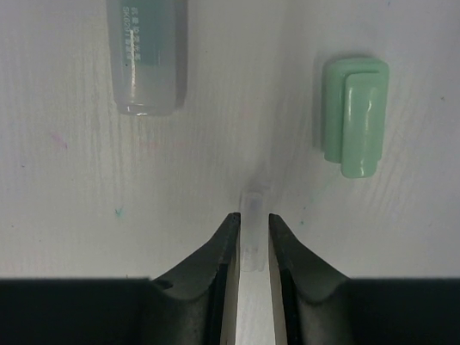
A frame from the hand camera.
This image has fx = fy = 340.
How much left-right adjustment before the fingers are lined up with the light green pen cap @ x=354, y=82 (inches)?
right 1.5
How far does the camera sit from the light green pen cap (inches)? Leave out the unit.
4.8
